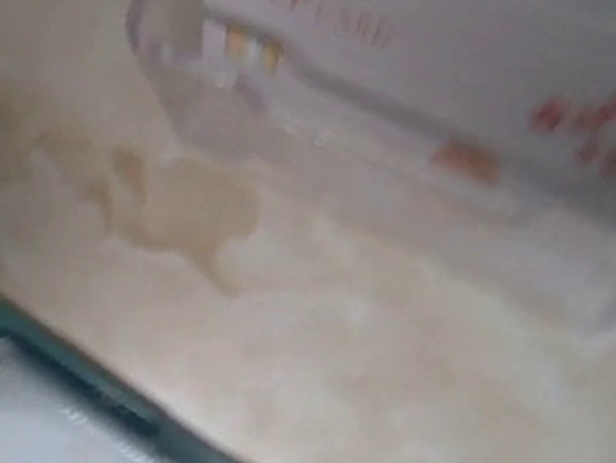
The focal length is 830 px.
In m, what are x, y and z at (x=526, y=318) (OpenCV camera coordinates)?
(0.045, 0.018, 0.181)

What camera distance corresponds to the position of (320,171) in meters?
0.188

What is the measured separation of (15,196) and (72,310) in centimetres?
3.3

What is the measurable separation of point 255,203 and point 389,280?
3.5 centimetres

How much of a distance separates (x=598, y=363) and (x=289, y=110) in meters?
0.084

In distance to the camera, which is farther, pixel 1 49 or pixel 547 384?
pixel 1 49

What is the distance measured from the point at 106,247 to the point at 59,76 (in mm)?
44

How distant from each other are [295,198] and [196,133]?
2.8cm

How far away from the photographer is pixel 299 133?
0.188m

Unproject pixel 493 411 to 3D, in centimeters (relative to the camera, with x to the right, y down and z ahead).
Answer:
(3.9, 3.9, 18.4)

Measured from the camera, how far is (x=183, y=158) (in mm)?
195

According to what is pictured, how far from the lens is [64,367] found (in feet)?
0.661

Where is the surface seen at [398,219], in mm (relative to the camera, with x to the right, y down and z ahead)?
(19, -2, 185)

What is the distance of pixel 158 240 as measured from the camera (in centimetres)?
19.7

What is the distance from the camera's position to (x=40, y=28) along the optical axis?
0.657ft

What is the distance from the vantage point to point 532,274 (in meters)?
0.180

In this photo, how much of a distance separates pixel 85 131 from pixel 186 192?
0.100ft

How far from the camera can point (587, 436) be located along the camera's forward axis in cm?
18.0

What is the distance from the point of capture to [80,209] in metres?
0.201
